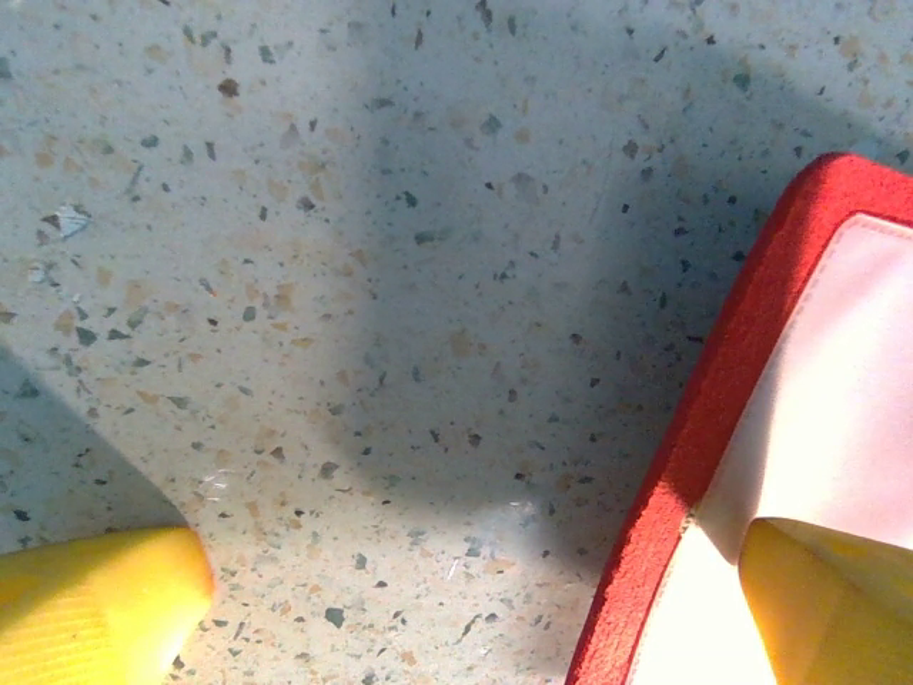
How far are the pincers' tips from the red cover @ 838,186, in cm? Around 7.8cm to the red cover @ 838,186.
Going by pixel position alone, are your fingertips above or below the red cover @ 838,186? In the image, the fingertips are below the red cover @ 838,186.
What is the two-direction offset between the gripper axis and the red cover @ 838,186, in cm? Move the gripper 5.2cm right and 5.7cm up.
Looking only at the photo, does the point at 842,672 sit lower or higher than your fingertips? In the photo, the point at 842,672 appears lower than the fingertips.
